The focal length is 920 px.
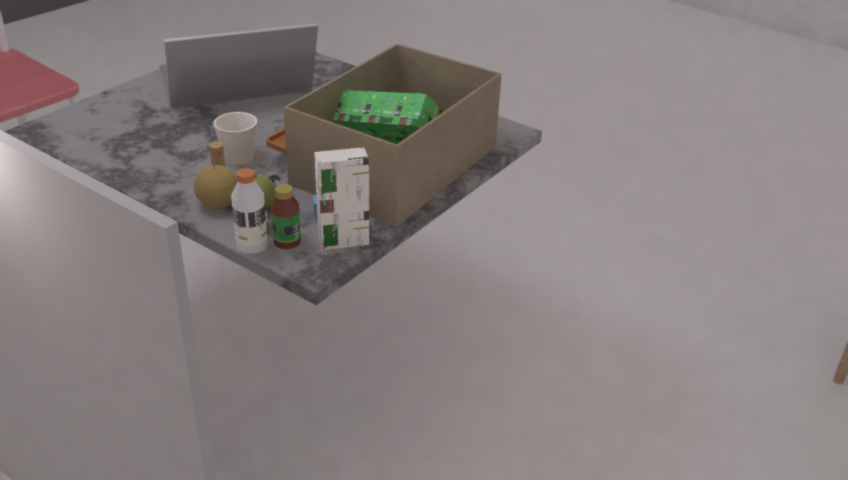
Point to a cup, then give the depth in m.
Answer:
[237,136], 1.826 m

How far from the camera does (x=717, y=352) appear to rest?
8.306 feet

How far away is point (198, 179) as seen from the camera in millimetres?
1702

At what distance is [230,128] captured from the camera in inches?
74.59

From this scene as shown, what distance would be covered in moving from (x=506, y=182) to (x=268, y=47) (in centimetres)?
140.9

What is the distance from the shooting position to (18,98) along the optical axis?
2.661 metres

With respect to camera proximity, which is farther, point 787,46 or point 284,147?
point 787,46

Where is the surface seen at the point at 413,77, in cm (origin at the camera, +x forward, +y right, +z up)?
(200.0, -2.3, 35.5)

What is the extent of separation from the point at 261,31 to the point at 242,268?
3.285ft

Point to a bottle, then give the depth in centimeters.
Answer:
[249, 213], 157.6 centimeters

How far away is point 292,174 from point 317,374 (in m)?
0.782

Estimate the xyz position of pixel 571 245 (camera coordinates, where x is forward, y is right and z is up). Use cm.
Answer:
(293.7, 47.3, -1.8)

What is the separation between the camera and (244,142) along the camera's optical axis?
1842 mm

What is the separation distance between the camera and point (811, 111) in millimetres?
3787

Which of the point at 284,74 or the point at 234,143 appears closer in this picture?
the point at 234,143

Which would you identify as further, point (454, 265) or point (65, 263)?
point (454, 265)

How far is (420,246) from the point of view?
2.907m

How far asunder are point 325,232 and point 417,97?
0.338 m

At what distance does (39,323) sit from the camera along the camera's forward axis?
158.0cm
